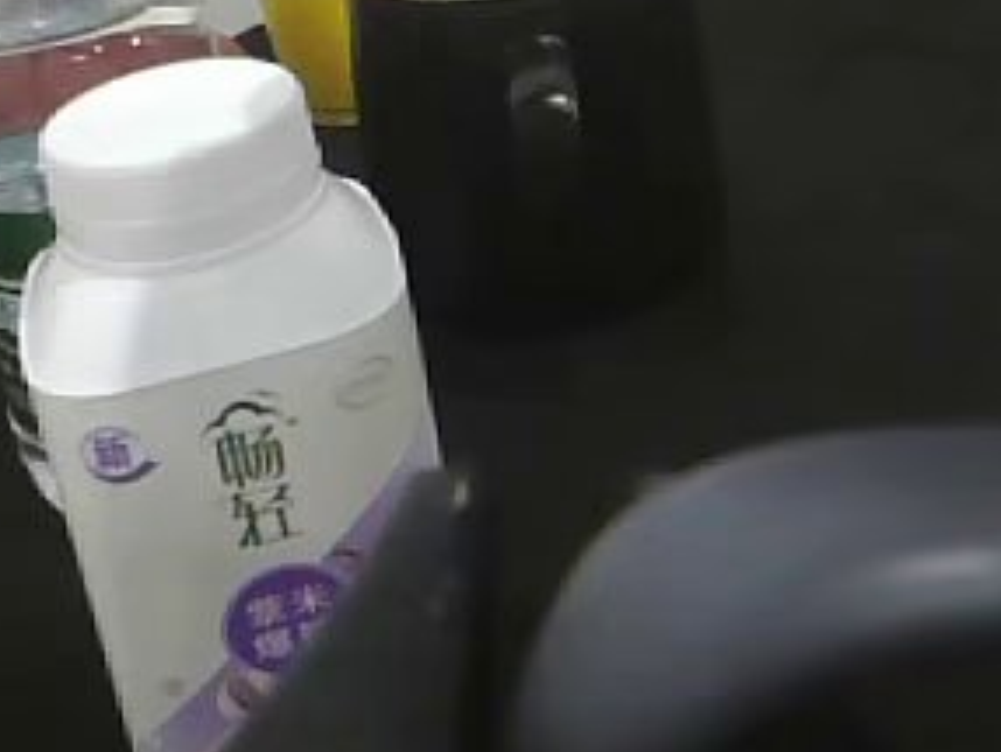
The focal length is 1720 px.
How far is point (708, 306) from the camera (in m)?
0.399
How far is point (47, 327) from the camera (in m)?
0.244
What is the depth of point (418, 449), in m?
0.258
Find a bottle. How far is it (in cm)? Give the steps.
Pixel: (218, 341)
Endpoints: (58, 462), (420, 367)
Size in pixels = √((420 - 58)² + (462 - 367)²) = 374 px
Actual size ≈ 5.2 cm
Distance = focal length × actual size / size in pixels = 1720 × 5.2 / 374 = 23.9 cm
